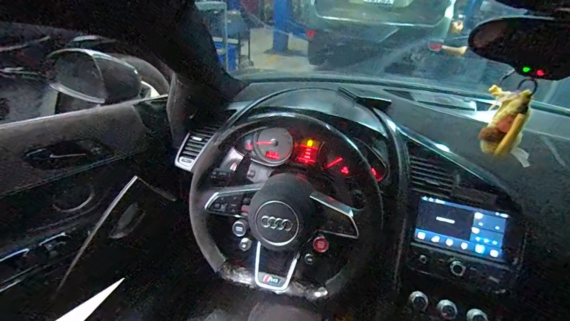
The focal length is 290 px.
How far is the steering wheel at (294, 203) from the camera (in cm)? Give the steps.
Opposite edges: (189, 206), (382, 206)
Physical span ≈ 37.9 cm
Apparent span = 382 - 189 = 193 px
Depth = focal length · physical span / apparent span = 290 · 37.9 / 193 = 56.9 cm
